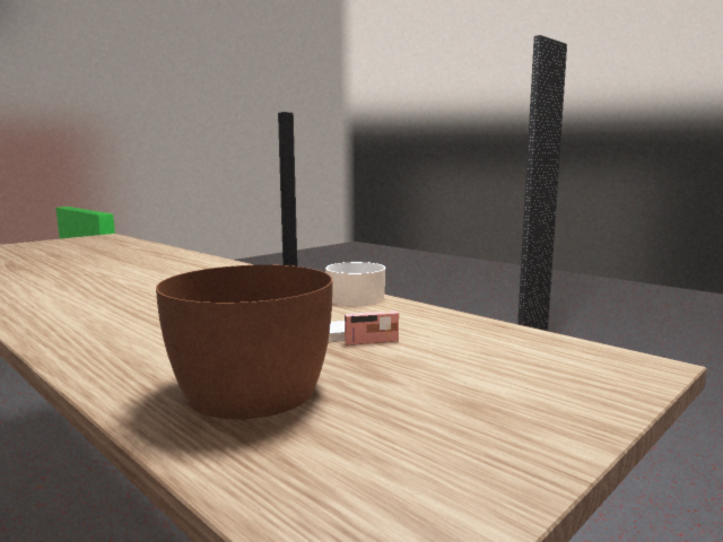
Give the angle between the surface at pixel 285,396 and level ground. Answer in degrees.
~72°

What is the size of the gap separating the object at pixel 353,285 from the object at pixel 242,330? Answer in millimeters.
~277 mm

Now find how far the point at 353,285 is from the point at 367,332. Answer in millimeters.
~199 mm

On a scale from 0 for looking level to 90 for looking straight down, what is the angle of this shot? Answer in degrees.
~12°

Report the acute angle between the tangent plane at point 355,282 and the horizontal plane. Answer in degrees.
~89°

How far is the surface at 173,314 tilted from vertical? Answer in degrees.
~2°

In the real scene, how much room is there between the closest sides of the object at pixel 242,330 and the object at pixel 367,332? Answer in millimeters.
~95 mm

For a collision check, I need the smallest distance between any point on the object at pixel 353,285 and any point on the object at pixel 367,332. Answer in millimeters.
~183 mm

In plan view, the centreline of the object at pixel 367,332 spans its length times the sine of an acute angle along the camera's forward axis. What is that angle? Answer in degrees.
~12°

